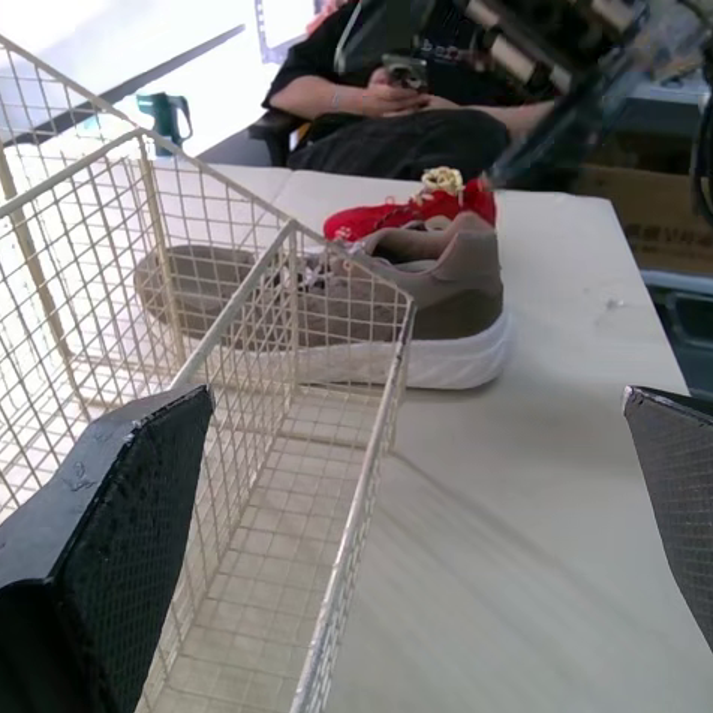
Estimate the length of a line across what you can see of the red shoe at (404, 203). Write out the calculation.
Actual span ≈ 14.1 cm
Edges: (341, 211), (491, 193)
Span in the image = √((491 − 341)² + (211 − 193)²) = 151 px
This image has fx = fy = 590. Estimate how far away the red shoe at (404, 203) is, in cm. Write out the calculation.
Distance from the camera = focal length × actual span ÷ span in the image = 590 × 14.1 ÷ 151 = 55.1 cm
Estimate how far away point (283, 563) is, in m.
0.298
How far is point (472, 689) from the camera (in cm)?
25.1
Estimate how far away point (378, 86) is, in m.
1.038
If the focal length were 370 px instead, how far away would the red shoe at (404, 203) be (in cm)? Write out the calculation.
Distance from the camera = focal length × actual span ÷ span in the image = 370 × 14.1 ÷ 151 = 34.5 cm
